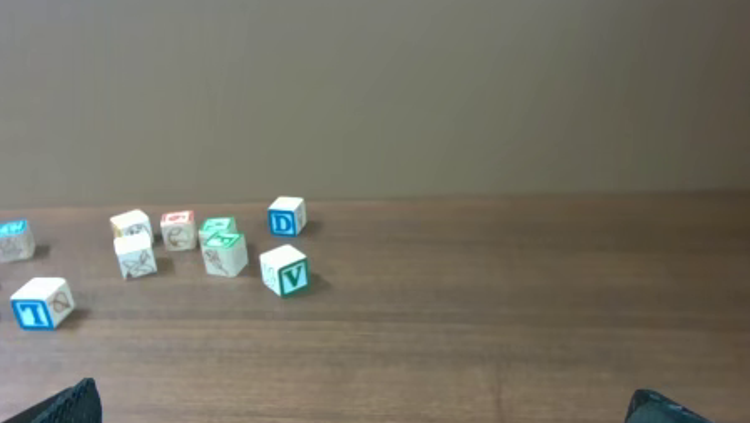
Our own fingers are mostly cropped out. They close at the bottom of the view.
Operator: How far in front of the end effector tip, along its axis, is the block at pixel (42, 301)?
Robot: About 279 mm.
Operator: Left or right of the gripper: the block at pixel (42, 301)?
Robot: Left.
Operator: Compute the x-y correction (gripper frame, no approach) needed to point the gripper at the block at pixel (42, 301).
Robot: Left: 250 mm / down: 162 mm.
